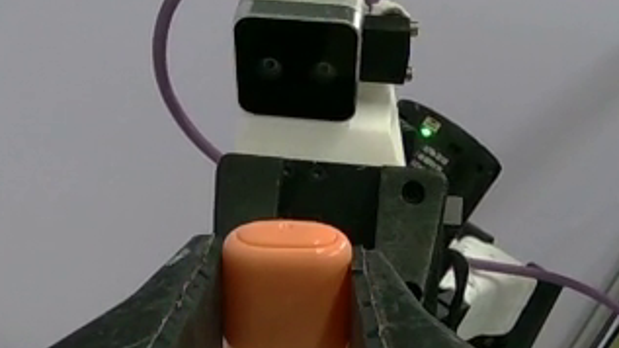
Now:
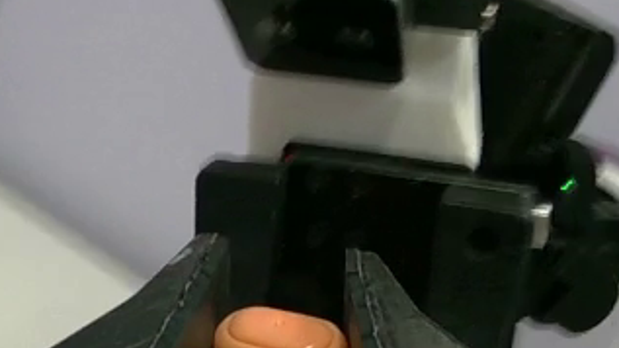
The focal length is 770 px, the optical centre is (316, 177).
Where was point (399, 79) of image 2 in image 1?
moved
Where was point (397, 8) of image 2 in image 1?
moved
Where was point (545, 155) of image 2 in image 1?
moved
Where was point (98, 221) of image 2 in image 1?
out of view
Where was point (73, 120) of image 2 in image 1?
out of view
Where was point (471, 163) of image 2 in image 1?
moved
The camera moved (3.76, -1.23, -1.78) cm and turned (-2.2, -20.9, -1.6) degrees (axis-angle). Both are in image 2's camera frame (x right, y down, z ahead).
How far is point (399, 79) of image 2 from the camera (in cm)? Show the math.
Match in image 1: it moved, so can't triangulate
Depth by eye ≈ 19.0 cm
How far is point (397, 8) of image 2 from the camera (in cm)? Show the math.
Match in image 1: it moved, so can't triangulate
Depth by eye ≈ 16.2 cm
